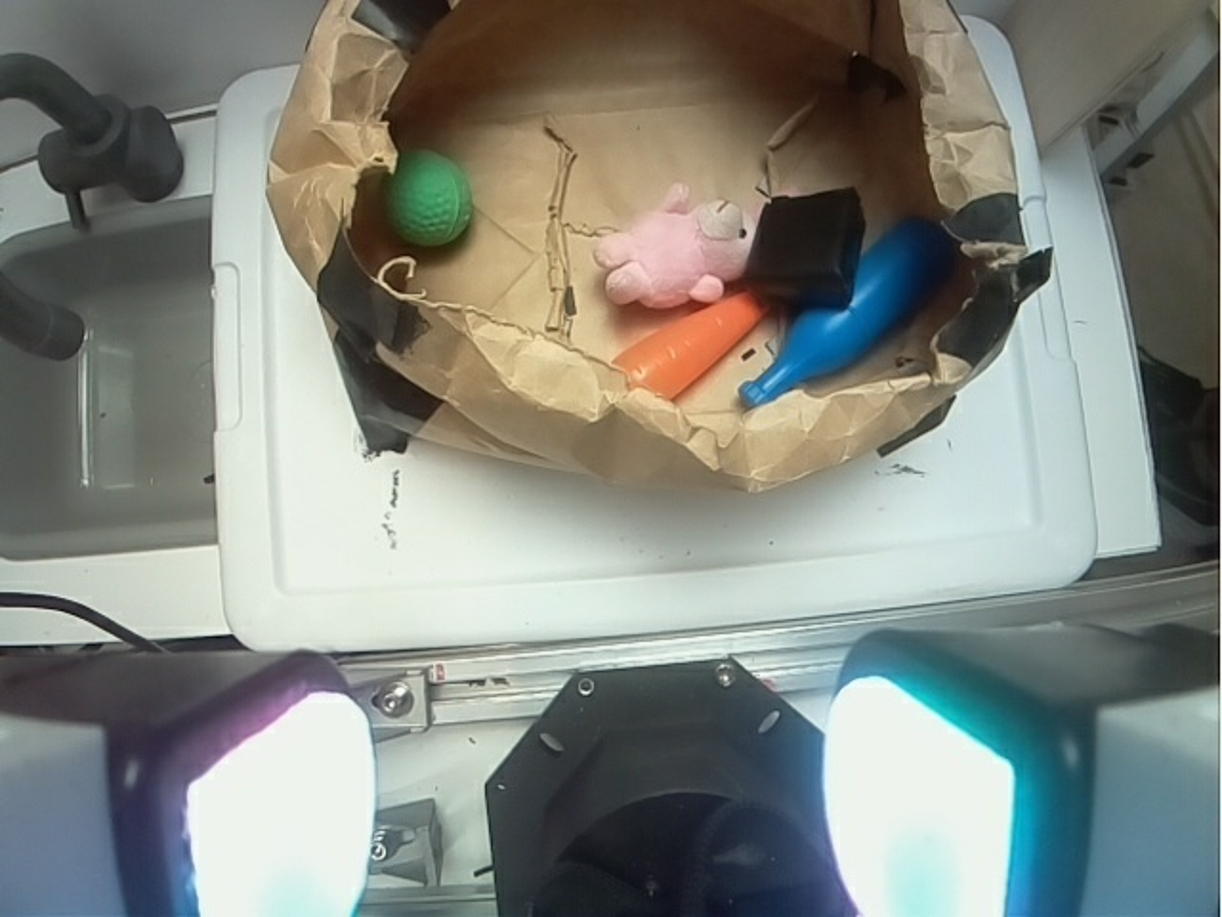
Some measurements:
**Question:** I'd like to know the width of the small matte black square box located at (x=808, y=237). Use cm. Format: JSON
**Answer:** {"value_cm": 4}

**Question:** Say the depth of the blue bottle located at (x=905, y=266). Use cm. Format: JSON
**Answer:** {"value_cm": 26}

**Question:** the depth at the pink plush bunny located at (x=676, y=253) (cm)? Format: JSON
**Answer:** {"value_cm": 27}

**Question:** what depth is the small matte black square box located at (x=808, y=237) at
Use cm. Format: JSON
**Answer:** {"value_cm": 26}

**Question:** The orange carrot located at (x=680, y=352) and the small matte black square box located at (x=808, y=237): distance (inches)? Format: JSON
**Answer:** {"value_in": 3}

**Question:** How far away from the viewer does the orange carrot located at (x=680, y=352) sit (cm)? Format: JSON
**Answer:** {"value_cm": 28}

